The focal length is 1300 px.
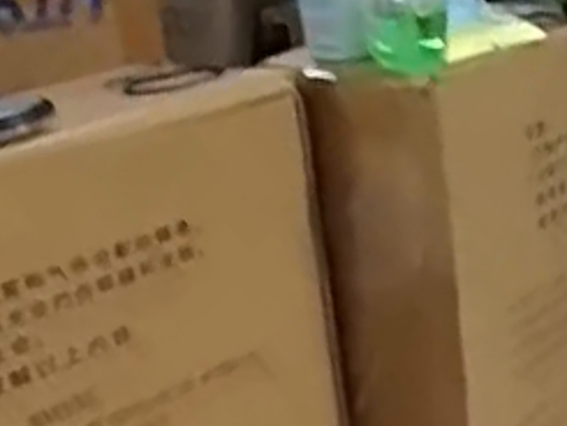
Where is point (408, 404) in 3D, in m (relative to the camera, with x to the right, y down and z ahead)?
(0.059, 0.091, 0.617)

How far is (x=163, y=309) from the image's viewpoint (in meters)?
0.56

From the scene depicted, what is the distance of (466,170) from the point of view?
0.56 meters

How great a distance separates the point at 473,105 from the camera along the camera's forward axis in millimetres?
566

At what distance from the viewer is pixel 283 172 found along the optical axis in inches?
22.87

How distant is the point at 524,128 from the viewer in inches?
23.63

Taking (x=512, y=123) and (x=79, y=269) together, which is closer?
(x=79, y=269)

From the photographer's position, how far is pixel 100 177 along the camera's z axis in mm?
523

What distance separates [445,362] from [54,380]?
17.5cm

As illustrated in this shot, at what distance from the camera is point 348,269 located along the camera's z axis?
0.61 m

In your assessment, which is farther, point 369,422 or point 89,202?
point 369,422

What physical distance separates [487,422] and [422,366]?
4.2 cm

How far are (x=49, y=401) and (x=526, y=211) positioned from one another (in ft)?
0.77

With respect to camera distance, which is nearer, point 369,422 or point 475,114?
point 475,114

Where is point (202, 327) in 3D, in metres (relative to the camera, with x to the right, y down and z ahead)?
(-0.035, 0.050, 0.568)

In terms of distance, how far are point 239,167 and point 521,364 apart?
173 millimetres

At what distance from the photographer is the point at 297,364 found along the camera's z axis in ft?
1.98

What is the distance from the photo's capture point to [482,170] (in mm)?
571

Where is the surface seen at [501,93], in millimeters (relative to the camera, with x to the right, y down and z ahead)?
(99, -55, 586)

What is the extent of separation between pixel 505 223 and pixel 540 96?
0.07 m

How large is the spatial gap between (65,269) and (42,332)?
0.03 meters
